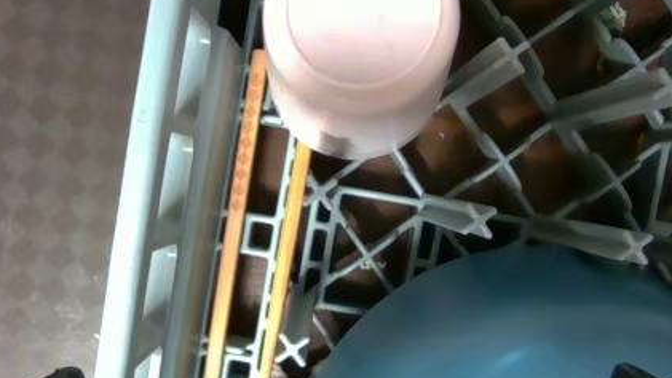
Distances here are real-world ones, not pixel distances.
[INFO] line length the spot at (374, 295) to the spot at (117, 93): 15.8 centimeters
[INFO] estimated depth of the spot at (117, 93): 25.3 centimeters
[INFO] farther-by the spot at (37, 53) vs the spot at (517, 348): 9.2 centimeters
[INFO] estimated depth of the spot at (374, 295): 24.7 centimeters
